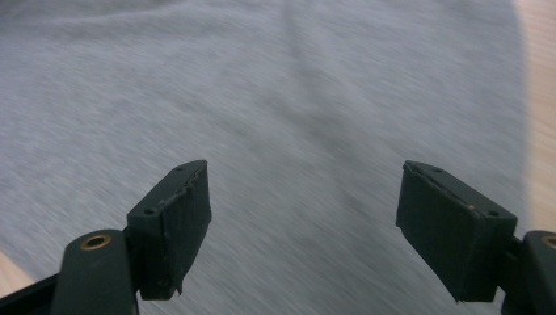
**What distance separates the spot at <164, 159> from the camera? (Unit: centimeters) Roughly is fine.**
Around 16 cm.

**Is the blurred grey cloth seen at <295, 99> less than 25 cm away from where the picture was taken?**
Yes.

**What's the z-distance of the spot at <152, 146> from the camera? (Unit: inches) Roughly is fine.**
Around 6 in.

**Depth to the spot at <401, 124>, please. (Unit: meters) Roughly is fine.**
Around 0.16 m.

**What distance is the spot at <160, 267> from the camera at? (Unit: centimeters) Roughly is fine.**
Around 7 cm.

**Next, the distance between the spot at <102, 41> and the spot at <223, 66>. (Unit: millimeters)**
Around 114 mm.

